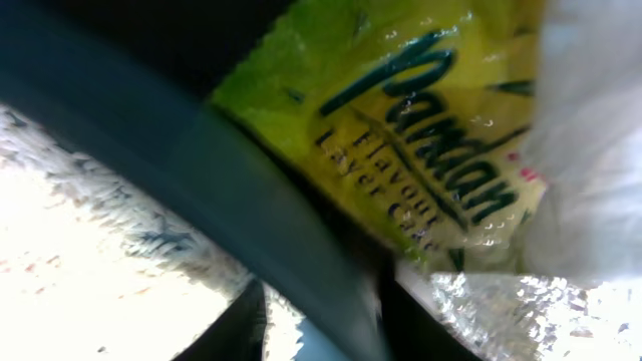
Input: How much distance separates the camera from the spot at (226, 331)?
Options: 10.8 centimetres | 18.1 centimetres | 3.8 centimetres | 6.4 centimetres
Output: 6.4 centimetres
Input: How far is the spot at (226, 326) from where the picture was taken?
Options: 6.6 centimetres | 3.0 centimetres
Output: 6.6 centimetres
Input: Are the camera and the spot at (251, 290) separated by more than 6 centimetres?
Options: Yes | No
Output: Yes
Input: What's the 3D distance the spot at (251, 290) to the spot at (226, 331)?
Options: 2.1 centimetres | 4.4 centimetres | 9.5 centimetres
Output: 2.1 centimetres
